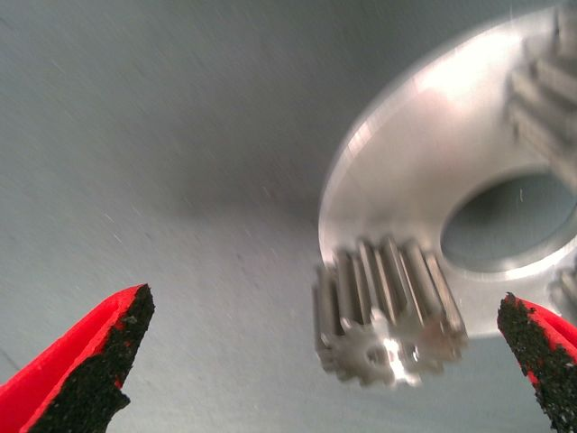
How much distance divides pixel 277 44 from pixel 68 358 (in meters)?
0.088

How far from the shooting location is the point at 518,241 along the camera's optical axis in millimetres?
135

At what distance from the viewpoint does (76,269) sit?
147 millimetres

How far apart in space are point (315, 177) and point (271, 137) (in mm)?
20

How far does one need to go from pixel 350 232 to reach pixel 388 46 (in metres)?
0.060

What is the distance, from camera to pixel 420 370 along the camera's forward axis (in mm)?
108

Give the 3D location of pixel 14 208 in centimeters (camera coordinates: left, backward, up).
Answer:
(10.2, -12.7, 0.4)

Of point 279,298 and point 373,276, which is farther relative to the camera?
point 279,298

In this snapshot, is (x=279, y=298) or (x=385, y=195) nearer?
(x=385, y=195)

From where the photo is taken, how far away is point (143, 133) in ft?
0.356

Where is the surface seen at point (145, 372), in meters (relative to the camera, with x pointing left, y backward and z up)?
(0.087, -0.203, -0.088)

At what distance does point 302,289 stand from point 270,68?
0.304 ft

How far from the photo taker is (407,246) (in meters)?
0.118

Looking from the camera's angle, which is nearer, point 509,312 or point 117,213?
point 509,312

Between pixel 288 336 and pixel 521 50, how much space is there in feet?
0.488

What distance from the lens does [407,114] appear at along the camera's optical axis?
4.05 inches

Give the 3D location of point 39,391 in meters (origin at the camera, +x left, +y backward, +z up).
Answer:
(0.047, -0.064, -0.031)

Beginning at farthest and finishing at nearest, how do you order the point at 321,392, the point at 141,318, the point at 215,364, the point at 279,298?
the point at 321,392 > the point at 215,364 > the point at 279,298 > the point at 141,318

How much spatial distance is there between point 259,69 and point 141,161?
49 millimetres

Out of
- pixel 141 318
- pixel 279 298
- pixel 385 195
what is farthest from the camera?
pixel 279 298

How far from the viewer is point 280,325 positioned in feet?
0.564

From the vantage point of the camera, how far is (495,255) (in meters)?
0.139

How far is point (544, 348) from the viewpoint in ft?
0.259
